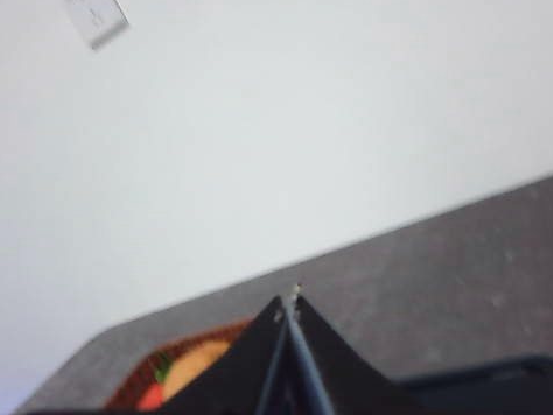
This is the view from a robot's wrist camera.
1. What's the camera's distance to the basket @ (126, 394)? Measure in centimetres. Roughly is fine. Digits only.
59
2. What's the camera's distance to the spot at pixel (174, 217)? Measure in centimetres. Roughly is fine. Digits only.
90
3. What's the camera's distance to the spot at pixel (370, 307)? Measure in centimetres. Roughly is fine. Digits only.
62
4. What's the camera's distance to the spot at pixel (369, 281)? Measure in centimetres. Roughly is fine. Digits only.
69
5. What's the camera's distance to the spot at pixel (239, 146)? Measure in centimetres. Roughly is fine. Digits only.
82
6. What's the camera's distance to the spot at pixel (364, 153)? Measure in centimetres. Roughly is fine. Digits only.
77
